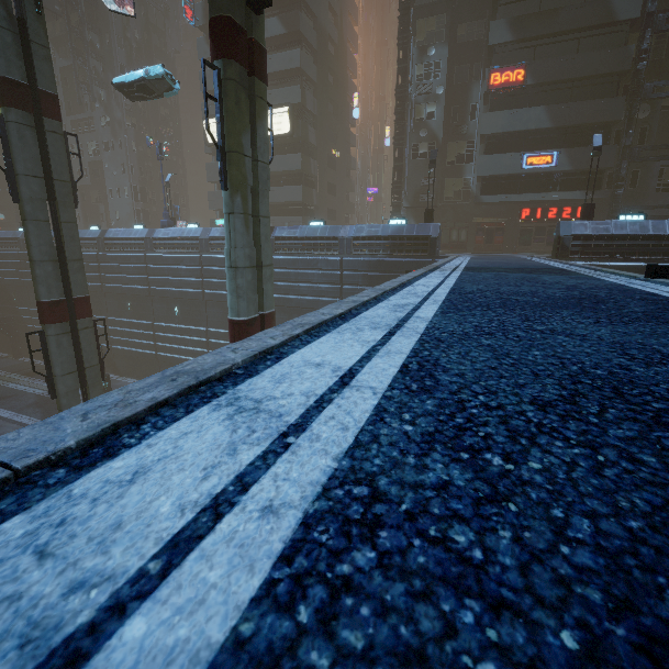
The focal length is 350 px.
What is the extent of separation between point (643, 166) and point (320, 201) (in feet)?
93.4

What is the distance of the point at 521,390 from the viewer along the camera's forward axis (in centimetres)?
165

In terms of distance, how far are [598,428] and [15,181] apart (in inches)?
820

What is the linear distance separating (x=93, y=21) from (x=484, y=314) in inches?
2526

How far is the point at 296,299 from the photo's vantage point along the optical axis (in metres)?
25.5

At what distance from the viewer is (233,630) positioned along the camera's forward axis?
2.05 ft

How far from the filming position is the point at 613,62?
23396 millimetres

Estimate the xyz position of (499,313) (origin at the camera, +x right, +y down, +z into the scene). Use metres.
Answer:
(1.63, -0.21, 3.49)

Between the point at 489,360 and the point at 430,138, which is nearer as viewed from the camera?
the point at 489,360

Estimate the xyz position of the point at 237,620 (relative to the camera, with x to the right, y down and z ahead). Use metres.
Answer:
(-0.17, 0.51, 0.64)

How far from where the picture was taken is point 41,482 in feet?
3.39

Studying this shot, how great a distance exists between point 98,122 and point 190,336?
3823 cm

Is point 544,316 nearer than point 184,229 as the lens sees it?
Yes

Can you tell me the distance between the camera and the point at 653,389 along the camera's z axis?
1669 mm

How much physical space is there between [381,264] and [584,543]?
22540mm

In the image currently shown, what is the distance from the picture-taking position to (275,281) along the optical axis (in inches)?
1027

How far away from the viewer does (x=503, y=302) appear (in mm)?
4164

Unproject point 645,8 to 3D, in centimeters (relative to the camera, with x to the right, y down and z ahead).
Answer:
(2069, -2175, 2311)

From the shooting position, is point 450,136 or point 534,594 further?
point 450,136

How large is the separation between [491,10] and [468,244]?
1803cm

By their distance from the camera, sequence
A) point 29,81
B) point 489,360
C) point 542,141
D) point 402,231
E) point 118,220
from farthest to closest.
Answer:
point 118,220
point 542,141
point 402,231
point 29,81
point 489,360

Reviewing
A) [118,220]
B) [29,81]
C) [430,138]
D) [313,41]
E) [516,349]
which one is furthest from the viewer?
[118,220]

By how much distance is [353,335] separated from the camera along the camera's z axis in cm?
262
